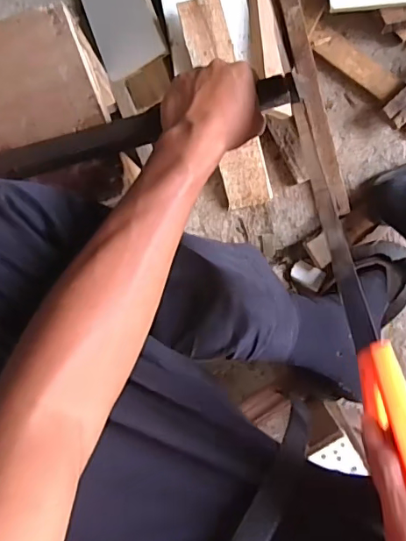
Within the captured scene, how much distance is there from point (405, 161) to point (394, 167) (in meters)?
0.022

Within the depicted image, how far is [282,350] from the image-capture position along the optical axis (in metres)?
0.545

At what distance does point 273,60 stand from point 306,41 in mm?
55

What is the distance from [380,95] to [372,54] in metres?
0.073

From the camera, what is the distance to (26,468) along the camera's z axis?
0.277 m

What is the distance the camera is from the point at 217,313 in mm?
486

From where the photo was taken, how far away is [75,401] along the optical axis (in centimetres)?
32.1

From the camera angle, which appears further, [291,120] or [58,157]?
[291,120]

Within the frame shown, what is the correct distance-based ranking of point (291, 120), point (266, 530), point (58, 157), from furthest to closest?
point (291, 120) → point (58, 157) → point (266, 530)

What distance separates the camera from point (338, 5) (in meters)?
0.629

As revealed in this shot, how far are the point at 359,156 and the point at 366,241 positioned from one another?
12.7cm

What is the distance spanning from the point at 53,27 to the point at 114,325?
338 mm

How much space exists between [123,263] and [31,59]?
0.923 ft

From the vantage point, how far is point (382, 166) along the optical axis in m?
0.690

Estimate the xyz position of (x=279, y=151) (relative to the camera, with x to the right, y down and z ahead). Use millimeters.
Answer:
(109, -172, 682)

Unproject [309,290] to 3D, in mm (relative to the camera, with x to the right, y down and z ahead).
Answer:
(155, 26, 722)

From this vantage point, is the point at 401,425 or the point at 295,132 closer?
the point at 401,425

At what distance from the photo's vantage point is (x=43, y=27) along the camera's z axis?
49.2 centimetres

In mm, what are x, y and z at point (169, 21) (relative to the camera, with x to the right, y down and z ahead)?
(-48, -351, 651)

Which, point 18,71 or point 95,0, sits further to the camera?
point 95,0

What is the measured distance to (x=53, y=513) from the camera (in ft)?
0.917

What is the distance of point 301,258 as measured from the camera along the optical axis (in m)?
0.720

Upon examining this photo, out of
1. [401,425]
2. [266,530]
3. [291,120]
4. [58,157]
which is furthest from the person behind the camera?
[291,120]
